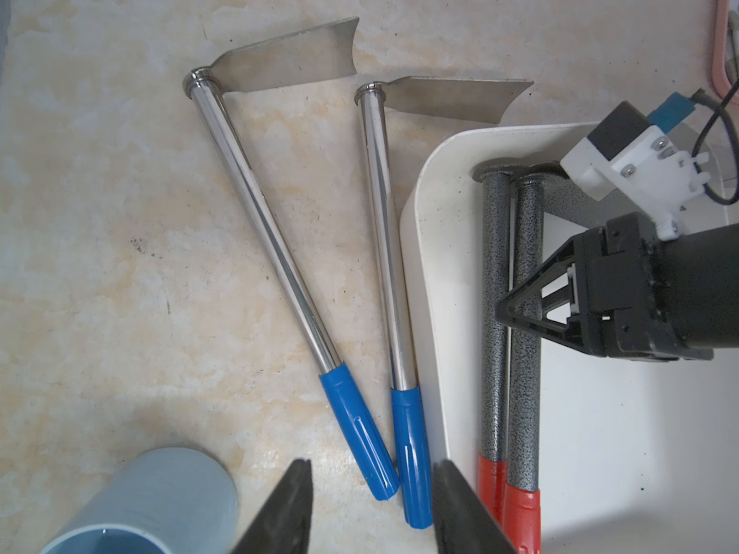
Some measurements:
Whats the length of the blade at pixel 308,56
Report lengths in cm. 11.1
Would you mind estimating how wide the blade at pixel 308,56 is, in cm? 4.0
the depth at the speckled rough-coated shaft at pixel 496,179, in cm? 24.3
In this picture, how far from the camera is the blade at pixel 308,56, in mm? 247
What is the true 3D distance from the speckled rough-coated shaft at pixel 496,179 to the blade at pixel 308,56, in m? 0.175
